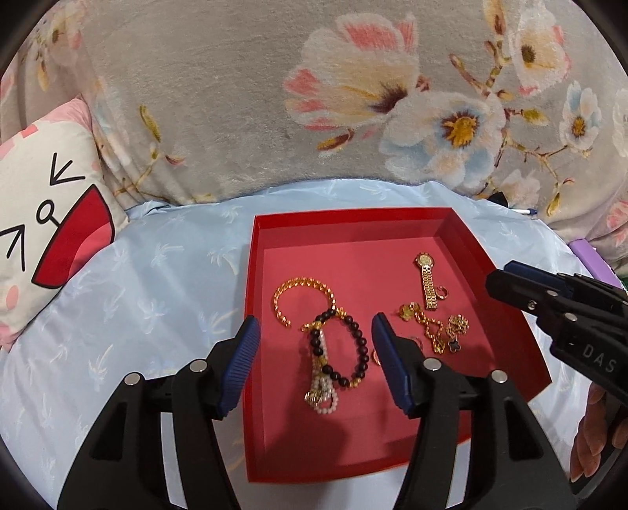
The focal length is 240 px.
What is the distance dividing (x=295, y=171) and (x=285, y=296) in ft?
0.71

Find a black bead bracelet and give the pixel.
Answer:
(345,352)

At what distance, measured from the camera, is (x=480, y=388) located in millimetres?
62

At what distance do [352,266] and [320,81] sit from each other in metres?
0.24

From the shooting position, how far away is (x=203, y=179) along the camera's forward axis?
36.0cm

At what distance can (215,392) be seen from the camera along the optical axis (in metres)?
0.07

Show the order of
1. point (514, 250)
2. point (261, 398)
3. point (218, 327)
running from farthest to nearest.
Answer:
point (514, 250) > point (218, 327) > point (261, 398)

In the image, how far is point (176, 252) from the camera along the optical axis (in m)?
0.28

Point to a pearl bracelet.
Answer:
(324,392)

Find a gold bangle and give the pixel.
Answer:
(302, 283)

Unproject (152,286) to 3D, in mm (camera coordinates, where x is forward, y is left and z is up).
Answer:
(236, 190, -37)

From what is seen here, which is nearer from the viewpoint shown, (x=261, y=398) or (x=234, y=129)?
(x=261, y=398)

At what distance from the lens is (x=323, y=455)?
0.13 metres

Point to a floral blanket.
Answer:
(235, 97)

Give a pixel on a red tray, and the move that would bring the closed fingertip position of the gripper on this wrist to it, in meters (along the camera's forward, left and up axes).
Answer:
(345, 223), offset (0.140, -0.036, 0.070)

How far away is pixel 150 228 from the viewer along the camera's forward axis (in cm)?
30.8

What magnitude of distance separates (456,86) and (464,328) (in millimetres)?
312

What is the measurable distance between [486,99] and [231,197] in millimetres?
448

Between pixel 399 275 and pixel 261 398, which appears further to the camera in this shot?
pixel 399 275

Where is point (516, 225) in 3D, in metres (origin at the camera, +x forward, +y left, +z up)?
(0.308, -0.350, 0.051)

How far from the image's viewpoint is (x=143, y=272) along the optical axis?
0.25 meters

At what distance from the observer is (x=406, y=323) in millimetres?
213

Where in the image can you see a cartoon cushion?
(42, 219)
